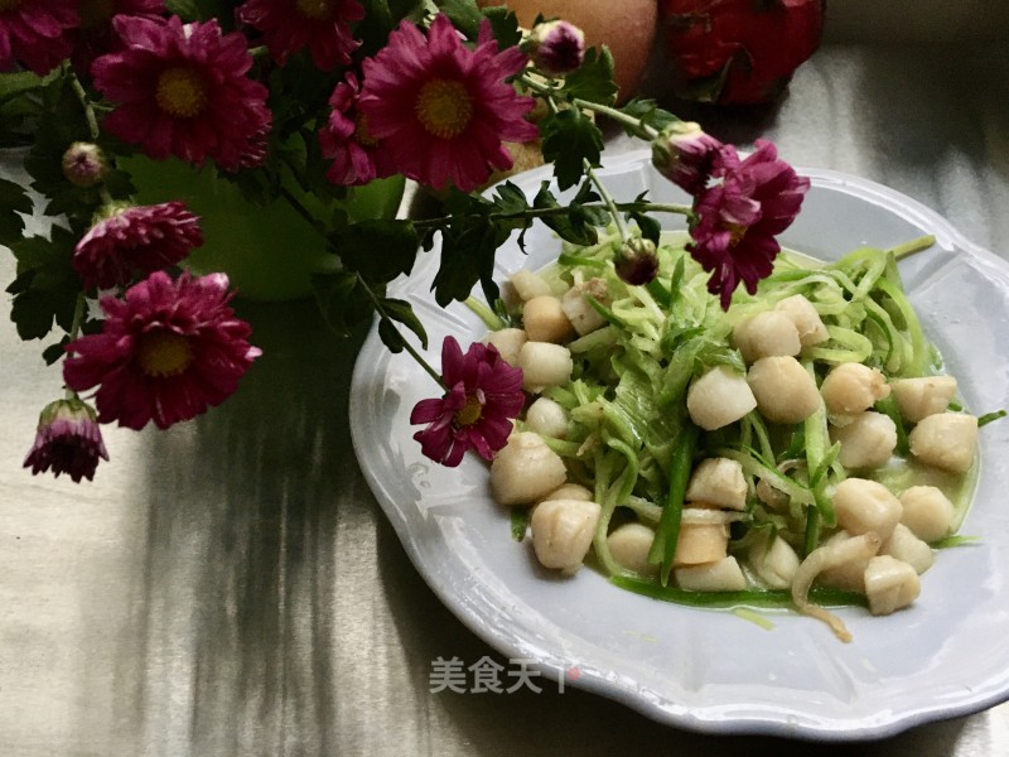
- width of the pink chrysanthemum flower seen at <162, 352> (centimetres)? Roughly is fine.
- About 5 centimetres.
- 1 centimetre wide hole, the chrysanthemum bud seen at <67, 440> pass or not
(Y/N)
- N
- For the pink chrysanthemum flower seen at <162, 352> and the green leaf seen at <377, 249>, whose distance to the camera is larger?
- The green leaf is more distant.
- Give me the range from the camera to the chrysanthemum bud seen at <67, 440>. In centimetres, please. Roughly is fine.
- 41 centimetres, roughly.
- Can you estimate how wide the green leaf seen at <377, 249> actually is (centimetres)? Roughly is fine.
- Close to 2 centimetres.
